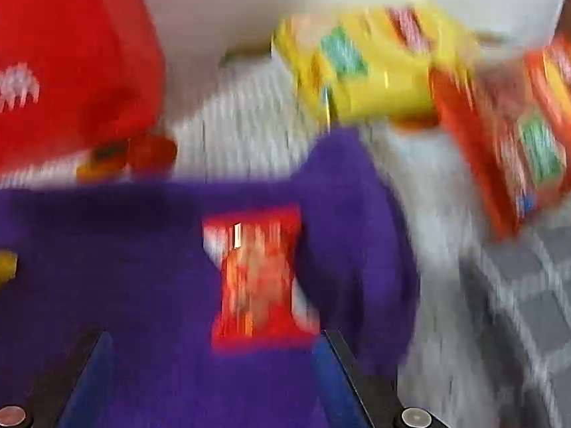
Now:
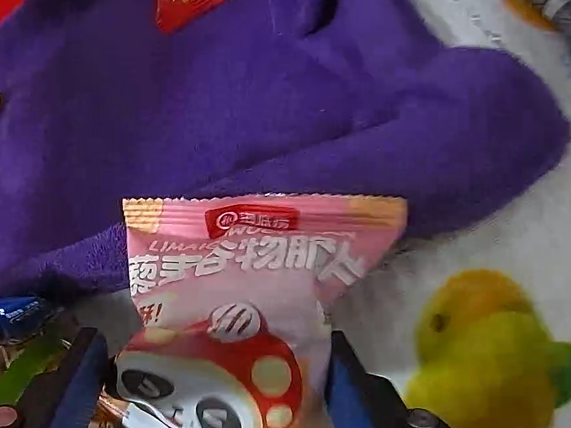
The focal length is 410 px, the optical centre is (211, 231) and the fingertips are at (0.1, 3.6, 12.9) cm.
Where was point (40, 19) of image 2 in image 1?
[88, 210]
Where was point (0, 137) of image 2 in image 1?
[6, 314]
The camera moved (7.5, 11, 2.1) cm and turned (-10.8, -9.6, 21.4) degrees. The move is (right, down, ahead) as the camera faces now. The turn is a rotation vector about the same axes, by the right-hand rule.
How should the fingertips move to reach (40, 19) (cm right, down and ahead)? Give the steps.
In image 1: (88, 210)
Lens distortion: too large to triangulate
Depth by eye ≈ 24.1 cm
Right of the camera ≈ -12.0 cm
Down from the camera ≈ -14.8 cm
From the fingertips = (right, down, depth) - fingertips = (-12.0, -14.8, 24.1) - (0.1, 3.6, 12.9) = (-12.1, -18.4, 11.2) cm
Between the fingers? no
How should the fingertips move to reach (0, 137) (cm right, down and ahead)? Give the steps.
In image 1: (6, 314)
Lens distortion: too large to triangulate
Depth by eye ≈ 25.1 cm
Right of the camera ≈ -14.6 cm
Down from the camera ≈ -6.5 cm
From the fingertips = (right, down, depth) - fingertips = (-14.6, -6.5, 25.1) - (0.1, 3.6, 12.9) = (-14.7, -10.1, 12.2) cm
Between the fingers? no
